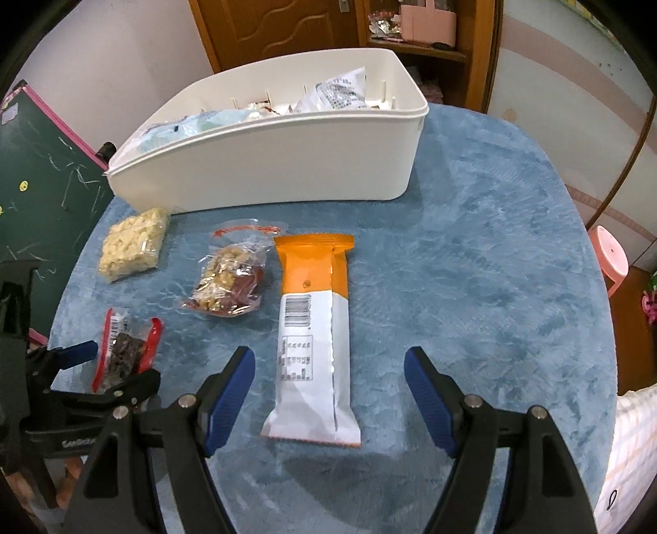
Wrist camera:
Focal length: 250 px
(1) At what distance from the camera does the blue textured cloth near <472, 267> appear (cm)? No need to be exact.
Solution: 16 centimeters
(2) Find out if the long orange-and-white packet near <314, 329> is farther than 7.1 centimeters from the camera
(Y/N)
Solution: Y
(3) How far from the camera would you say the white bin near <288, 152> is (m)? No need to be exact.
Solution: 0.15 meters
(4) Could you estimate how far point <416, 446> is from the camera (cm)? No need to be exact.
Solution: 11 centimeters
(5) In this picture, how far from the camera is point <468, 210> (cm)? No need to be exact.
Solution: 18 centimeters
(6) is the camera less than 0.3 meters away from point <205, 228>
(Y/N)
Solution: Y
